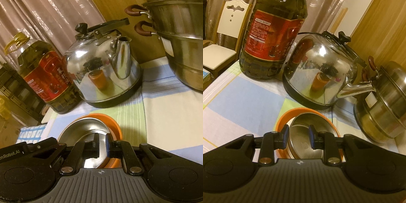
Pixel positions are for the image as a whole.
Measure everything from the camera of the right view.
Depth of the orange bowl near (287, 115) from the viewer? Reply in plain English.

The camera sees the orange bowl near (287, 115) at a depth of 8.5 inches.

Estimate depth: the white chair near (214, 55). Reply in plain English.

Judging by eye, the white chair near (214, 55) is 30.7 inches from the camera.

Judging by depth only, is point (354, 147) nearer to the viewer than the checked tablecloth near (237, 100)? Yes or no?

yes

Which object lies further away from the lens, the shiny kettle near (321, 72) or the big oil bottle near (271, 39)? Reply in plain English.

Out of the shiny kettle near (321, 72) and the big oil bottle near (271, 39), the one further from the camera is the shiny kettle.

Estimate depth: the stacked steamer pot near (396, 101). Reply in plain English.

The z-distance from the camera to the stacked steamer pot near (396, 101) is 11.4 inches.

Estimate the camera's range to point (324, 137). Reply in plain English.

Relative to the camera, point (324, 137) sits at a depth of 3.9 inches.

